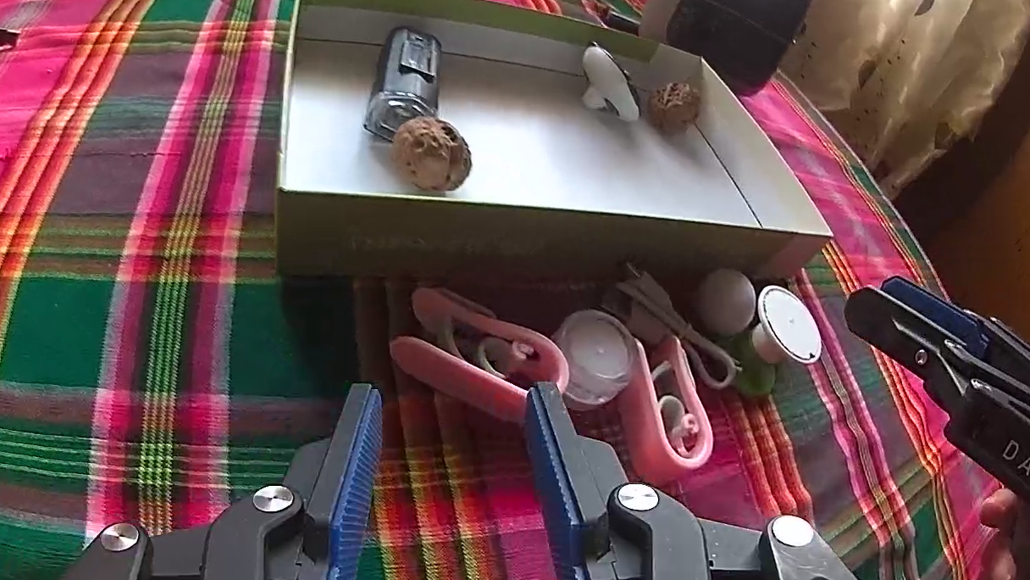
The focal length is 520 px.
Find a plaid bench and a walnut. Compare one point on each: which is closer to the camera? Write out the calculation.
Plaid bench: at (55, 232), depth ~ 13.9 cm
Walnut: at (432, 156), depth ~ 17.1 cm
Comparison: 13.9 < 17.1
Closer: plaid bench
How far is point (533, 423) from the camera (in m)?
0.106
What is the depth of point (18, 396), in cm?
10.6
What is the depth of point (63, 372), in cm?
11.6
